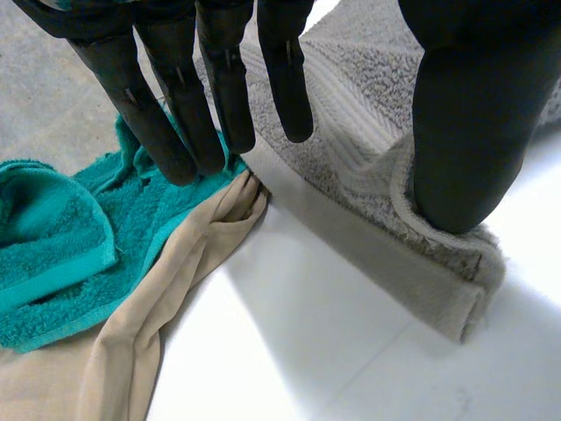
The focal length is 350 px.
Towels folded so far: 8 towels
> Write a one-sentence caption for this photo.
Black gripper fingers reach over a grey towel lying beside teal and beige fabrics on a white surface.
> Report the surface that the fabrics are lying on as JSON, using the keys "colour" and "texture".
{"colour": "white", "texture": "smooth"}
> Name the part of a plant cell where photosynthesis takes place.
The chloroplast
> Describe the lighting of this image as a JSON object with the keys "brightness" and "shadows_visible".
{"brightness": "bright", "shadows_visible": true}
> What's the camera depth reading for the green towel at pixel <53, 255>?
approx. 0.209 m
> If you measured straight from the green towel at pixel <53, 255> to the beige cloth at pixel <148, 324> with a ruler, what would you get?
approx. 0.086 m
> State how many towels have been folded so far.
8 towels
